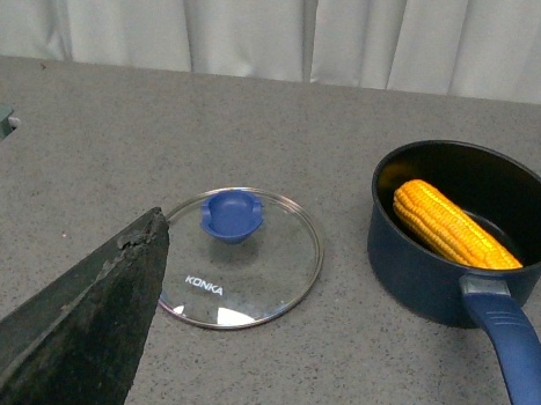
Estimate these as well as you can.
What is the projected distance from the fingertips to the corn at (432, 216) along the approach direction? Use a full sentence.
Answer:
The gripper's remaining advance to be level with the corn at (432, 216) is 25.0 centimetres.
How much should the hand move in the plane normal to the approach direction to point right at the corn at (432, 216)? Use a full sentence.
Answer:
In gripper coordinates, pointing the fingers straight at the corn at (432, 216) calls for a shift of 9.8 centimetres to the right and 20.3 centimetres down.
